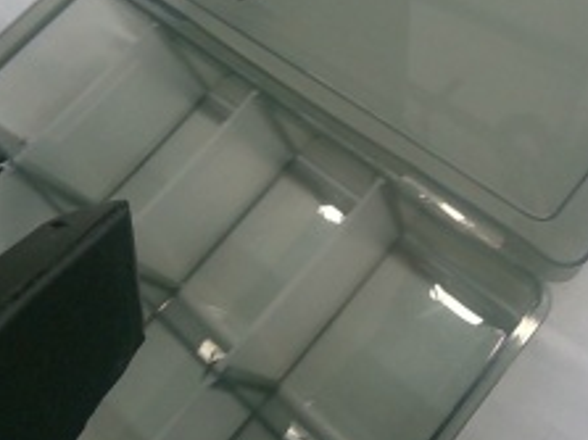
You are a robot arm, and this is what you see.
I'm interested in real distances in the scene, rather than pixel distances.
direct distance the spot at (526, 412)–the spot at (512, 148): 3.3 inches
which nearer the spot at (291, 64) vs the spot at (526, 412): the spot at (526, 412)
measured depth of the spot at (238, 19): 8.5 inches
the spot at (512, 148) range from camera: 7.2 inches
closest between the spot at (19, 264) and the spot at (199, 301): the spot at (19, 264)
